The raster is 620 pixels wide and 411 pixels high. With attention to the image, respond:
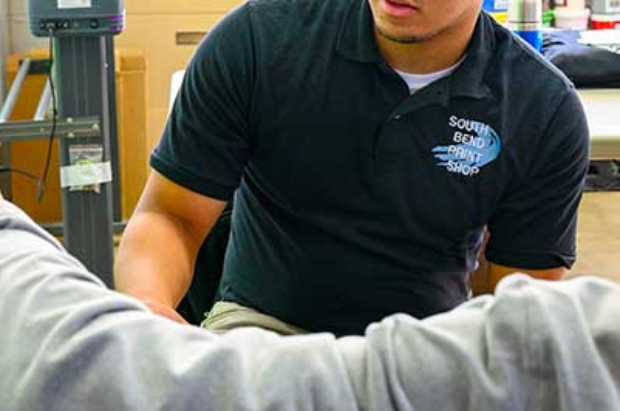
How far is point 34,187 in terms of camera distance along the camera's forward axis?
164 inches

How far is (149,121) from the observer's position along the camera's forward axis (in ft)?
14.5

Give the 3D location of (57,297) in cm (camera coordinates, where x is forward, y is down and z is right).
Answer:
(85, 6, -16)

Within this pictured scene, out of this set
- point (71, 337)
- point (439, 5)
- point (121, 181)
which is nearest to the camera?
point (71, 337)

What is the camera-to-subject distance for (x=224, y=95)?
1869 mm

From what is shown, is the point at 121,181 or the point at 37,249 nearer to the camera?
the point at 37,249

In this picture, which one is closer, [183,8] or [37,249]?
[37,249]

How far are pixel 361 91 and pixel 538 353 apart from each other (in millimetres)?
1137

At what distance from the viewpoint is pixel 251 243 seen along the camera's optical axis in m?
1.99

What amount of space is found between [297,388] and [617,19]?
4299 mm

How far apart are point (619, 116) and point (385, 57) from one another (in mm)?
948

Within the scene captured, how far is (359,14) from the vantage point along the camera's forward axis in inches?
75.8

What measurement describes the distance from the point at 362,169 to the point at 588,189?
3000 millimetres

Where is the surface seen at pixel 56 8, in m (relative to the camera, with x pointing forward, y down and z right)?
(2.14, -0.32, -0.41)

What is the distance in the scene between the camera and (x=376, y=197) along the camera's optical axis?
188 centimetres

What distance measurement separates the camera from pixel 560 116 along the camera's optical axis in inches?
75.1

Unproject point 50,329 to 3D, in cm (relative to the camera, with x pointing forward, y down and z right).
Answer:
(83, 8, -16)

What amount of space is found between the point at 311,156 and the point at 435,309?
30 centimetres

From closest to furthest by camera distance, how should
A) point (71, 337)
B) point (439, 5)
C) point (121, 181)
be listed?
point (71, 337) → point (439, 5) → point (121, 181)

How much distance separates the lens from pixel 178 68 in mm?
4470

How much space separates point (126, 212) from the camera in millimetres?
4239

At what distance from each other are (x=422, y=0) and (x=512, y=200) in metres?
0.32

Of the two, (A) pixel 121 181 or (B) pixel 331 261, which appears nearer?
(B) pixel 331 261
